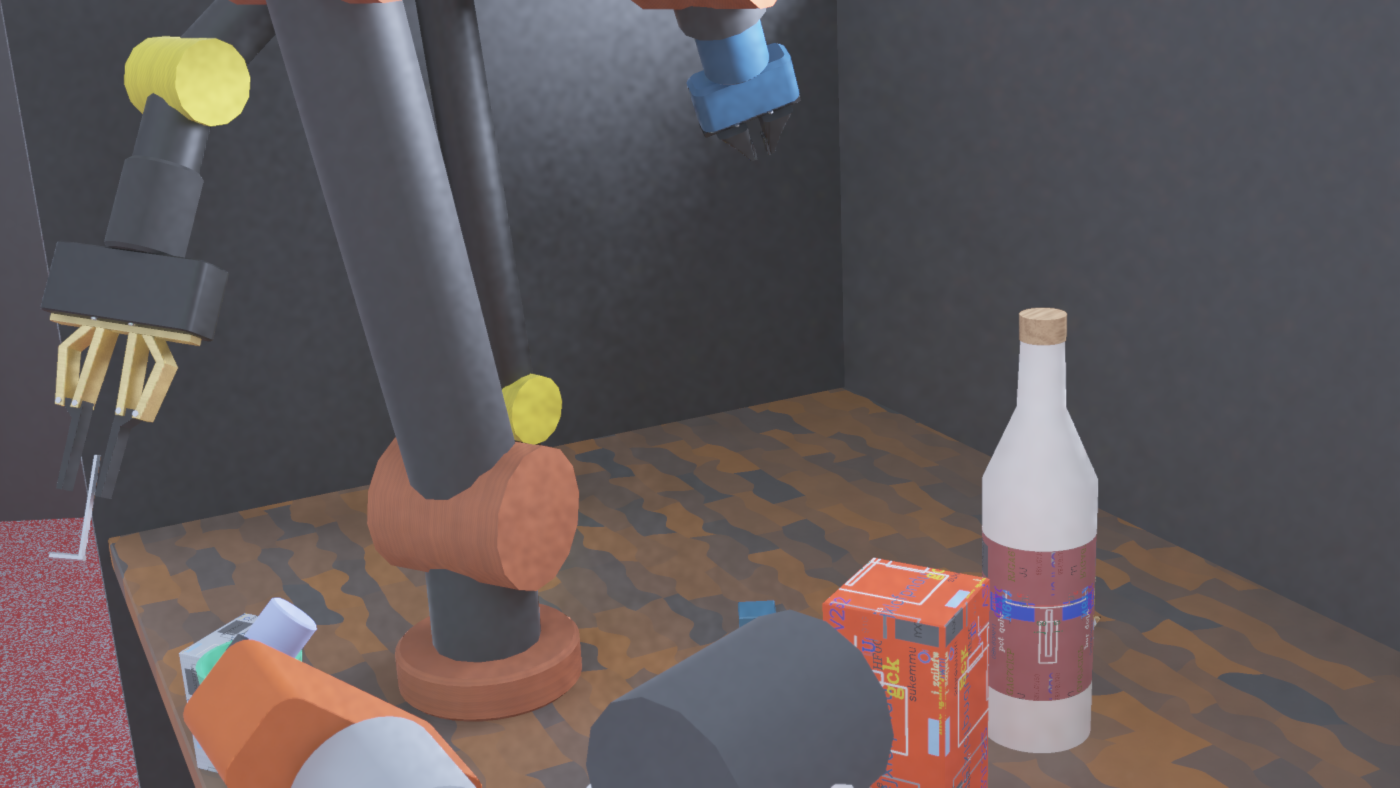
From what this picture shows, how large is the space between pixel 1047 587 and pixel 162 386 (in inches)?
25.72

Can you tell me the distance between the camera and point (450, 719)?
3.841ft

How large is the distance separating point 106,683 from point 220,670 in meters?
2.694

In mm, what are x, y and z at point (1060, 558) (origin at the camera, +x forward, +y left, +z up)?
(1046, -237, -108)

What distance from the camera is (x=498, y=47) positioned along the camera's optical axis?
159.3cm

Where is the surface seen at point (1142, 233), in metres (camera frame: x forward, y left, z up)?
(1.375, -0.382, 0.139)

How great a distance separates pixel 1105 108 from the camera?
1.389m

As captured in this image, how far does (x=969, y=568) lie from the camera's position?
138.2cm

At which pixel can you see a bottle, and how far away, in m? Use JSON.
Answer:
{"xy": [1040, 556], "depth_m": 1.045}

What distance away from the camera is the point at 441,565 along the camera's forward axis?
3.805 ft

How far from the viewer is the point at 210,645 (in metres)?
1.103

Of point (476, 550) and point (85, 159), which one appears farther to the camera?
point (85, 159)

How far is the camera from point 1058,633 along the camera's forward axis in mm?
1062

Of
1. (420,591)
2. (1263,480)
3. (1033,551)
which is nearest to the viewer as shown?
(1033,551)

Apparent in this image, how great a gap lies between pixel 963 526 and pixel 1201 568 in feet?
0.713

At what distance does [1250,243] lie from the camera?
4.148ft

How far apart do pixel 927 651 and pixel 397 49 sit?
49.0cm
